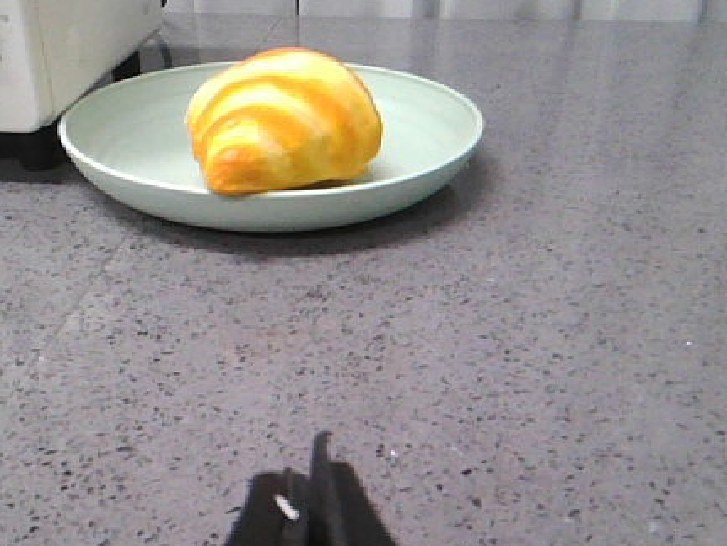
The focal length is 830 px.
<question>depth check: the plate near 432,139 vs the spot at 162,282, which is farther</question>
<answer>The farther one is the plate near 432,139.</answer>
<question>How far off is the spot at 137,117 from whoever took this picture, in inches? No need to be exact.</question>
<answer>I'd estimate 17 in.</answer>
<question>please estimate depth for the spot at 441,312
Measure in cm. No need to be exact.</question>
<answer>About 29 cm.</answer>
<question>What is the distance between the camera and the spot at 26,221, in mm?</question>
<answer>It's 347 mm away.</answer>
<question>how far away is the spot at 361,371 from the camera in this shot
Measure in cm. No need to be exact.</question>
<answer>Somewhere near 26 cm.</answer>
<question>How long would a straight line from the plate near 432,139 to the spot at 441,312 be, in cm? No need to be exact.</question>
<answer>Around 15 cm.</answer>
